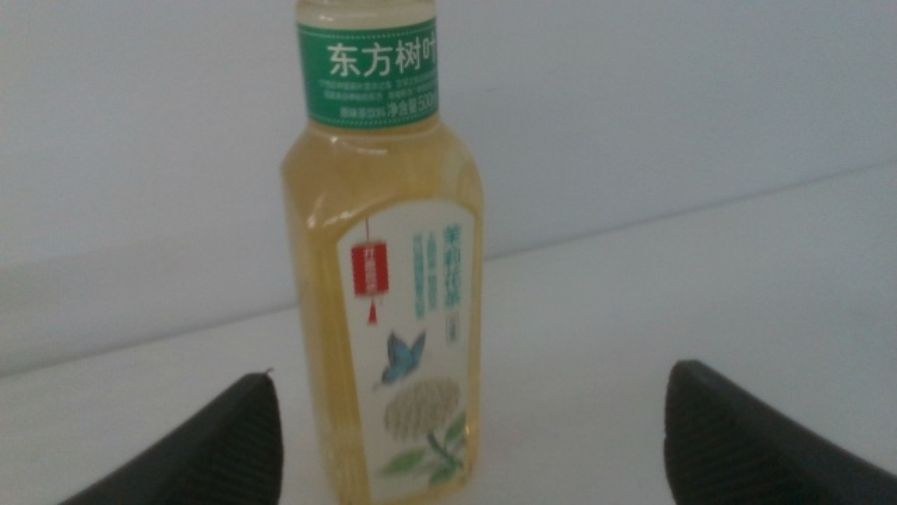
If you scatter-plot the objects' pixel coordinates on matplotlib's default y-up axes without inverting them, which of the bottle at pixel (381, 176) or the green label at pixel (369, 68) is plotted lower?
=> The green label.
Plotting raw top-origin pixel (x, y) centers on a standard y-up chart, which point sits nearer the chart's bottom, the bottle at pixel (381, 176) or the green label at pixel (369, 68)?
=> The green label.
